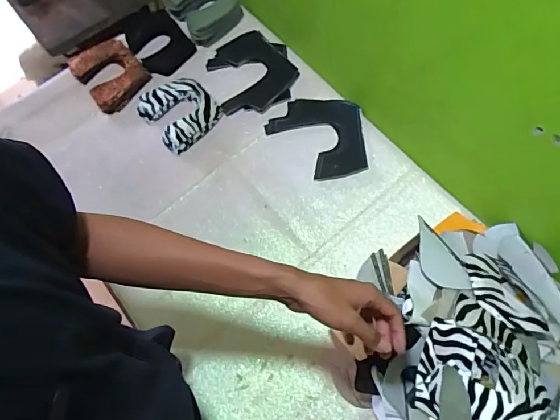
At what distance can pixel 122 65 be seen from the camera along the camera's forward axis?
0.961 m

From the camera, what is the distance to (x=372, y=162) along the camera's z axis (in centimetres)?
87.6

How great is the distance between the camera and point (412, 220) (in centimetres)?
83.5

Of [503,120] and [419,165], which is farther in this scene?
[419,165]

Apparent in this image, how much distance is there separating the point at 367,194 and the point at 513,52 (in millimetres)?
355

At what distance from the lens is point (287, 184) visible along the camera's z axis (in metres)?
0.875

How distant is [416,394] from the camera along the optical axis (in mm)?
614

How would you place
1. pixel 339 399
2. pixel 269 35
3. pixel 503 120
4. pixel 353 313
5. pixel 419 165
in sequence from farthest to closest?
pixel 269 35
pixel 419 165
pixel 339 399
pixel 503 120
pixel 353 313

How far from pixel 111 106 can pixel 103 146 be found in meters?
0.093

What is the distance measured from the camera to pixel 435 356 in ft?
2.006

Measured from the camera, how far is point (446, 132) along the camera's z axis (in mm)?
773

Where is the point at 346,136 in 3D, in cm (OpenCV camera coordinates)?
(13.4, -14.8, 90.2)

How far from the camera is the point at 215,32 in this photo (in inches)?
39.08

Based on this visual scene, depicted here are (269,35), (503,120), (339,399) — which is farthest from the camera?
(269,35)

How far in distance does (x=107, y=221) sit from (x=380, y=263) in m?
0.397

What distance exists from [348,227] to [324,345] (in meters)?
0.219

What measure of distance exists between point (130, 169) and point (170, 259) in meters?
0.464

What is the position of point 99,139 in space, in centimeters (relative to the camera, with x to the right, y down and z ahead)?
(-36.9, -14.4, 91.7)

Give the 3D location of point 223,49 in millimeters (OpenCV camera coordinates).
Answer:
(-123, -353, 985)

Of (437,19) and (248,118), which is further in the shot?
(248,118)

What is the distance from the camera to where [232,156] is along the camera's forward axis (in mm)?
902

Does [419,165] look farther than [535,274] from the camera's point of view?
Yes

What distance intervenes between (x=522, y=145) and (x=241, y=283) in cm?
44.1
